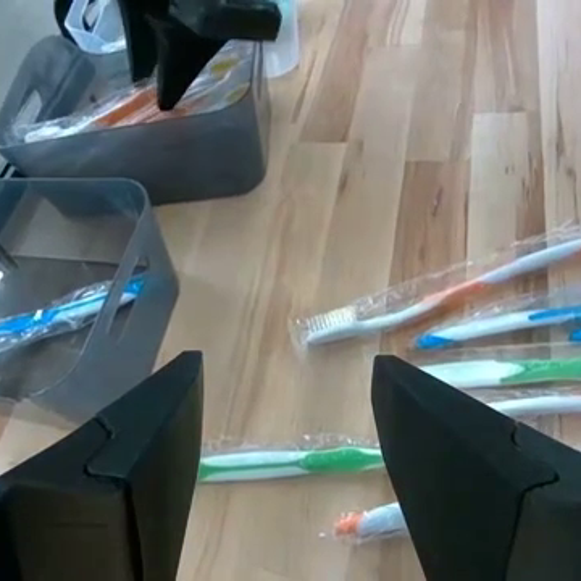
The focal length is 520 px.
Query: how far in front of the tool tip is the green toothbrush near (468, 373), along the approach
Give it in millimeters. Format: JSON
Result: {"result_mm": 147}
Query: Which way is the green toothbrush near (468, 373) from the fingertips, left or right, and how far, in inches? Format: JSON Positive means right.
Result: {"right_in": 4.3}
